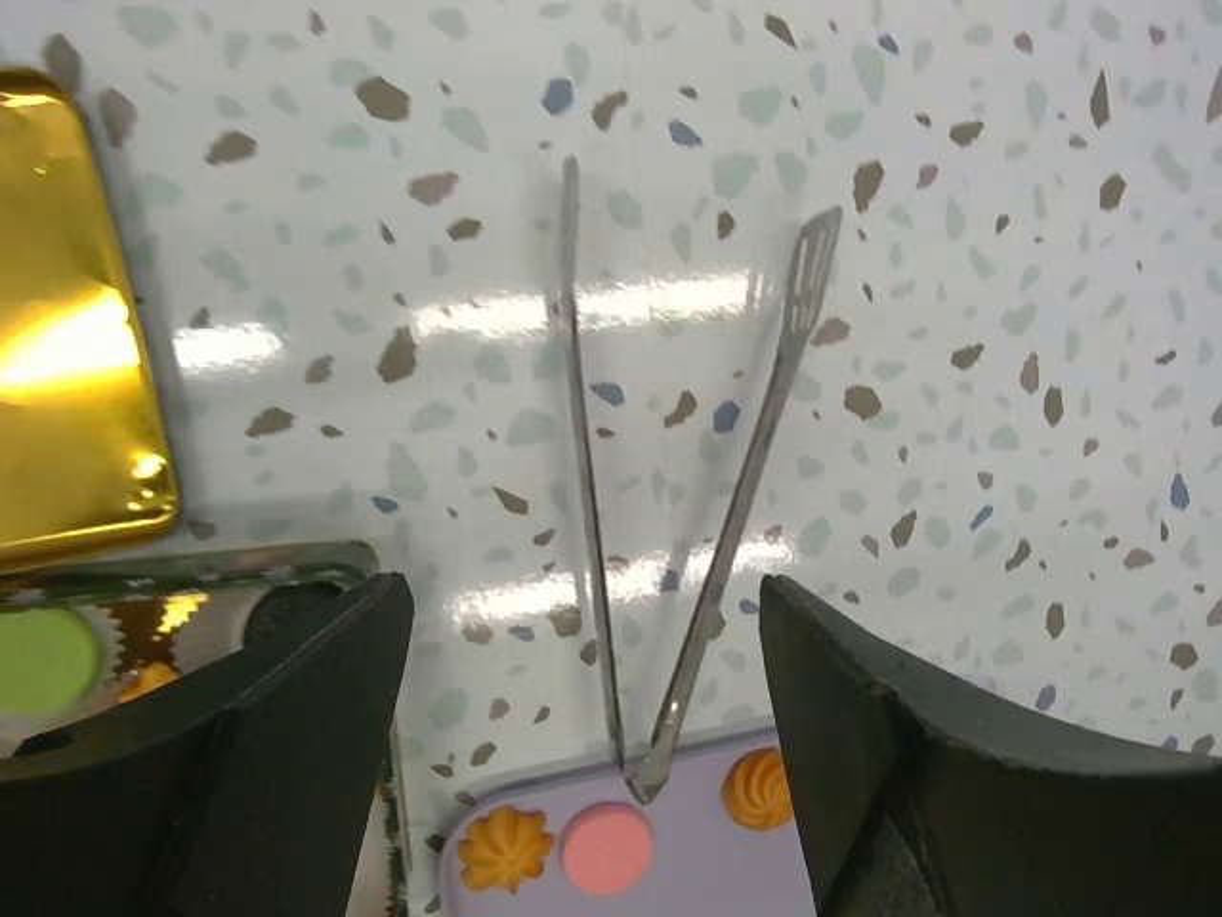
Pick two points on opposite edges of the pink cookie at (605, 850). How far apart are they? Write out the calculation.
True size ≈ 4.4 cm
Endpoints: (562, 850), (652, 850)
Apparent size = 652 - 562 = 90 px
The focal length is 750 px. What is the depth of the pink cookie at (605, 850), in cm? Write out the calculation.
Depth = focal length · true size / apparent size = 750 · 4.4 / 90 = 36.7 cm
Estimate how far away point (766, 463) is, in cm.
35.6
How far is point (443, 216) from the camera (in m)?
0.307
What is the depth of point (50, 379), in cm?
28.1
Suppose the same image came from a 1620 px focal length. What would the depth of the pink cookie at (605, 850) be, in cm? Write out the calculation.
Depth = focal length · true size / apparent size = 1620 · 4.4 / 90 = 79.2 cm
